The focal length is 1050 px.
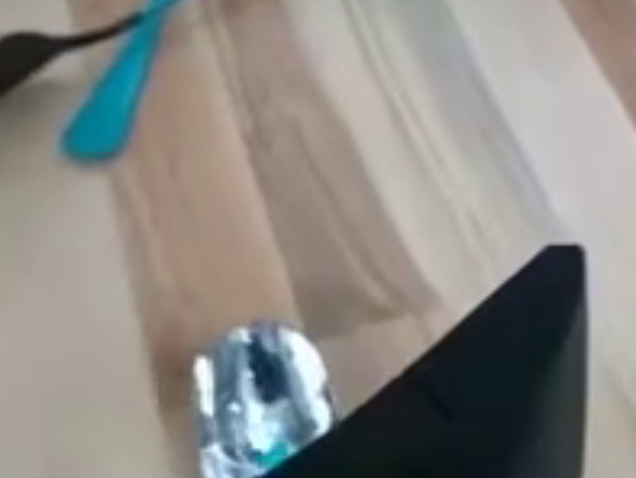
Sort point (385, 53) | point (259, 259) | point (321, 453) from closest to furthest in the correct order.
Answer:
point (321, 453)
point (259, 259)
point (385, 53)

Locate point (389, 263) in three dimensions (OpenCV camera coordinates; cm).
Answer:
(2.3, 0.7, 33.5)

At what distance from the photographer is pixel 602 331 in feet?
1.043

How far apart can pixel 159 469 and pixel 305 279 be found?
6.7 centimetres

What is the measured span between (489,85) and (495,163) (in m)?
0.035

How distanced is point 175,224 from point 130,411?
0.062 metres

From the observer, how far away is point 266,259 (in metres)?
0.338

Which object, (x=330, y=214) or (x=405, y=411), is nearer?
(x=405, y=411)

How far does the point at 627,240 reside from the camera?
0.335 metres

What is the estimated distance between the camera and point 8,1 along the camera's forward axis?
0.402m

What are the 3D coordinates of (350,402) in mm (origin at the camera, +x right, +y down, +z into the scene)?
(11, 46, 310)

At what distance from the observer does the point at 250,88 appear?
0.378 meters

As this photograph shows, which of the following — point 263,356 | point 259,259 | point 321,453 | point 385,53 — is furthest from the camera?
point 385,53

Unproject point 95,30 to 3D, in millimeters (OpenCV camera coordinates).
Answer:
(-74, -72, 383)

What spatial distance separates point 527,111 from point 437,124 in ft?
0.109

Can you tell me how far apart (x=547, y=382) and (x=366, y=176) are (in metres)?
0.282

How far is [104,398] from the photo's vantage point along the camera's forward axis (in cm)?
31.5

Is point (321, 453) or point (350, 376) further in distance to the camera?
point (350, 376)

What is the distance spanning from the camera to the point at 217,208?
349 mm

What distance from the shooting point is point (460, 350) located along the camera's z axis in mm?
80

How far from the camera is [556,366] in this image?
77mm

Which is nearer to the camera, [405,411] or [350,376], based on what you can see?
[405,411]
